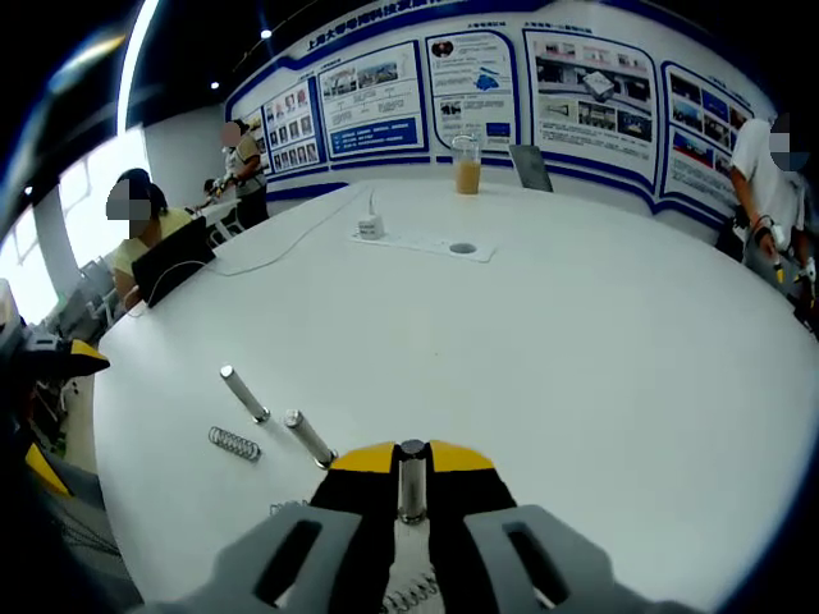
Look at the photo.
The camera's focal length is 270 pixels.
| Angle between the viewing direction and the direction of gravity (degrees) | 54 |
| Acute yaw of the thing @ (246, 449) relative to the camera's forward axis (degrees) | 76 |
